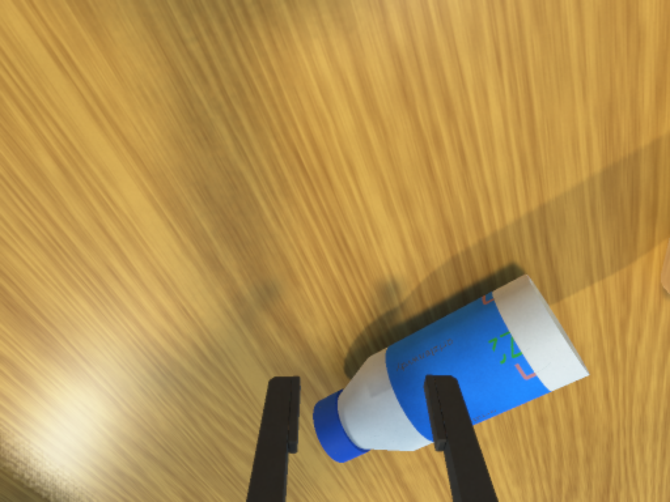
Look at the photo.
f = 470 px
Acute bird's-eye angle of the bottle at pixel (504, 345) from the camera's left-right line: 38 degrees
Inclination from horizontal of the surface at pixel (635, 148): 0 degrees
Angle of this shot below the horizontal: 56 degrees
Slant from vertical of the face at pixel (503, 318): 15 degrees
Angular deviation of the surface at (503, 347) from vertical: 40 degrees
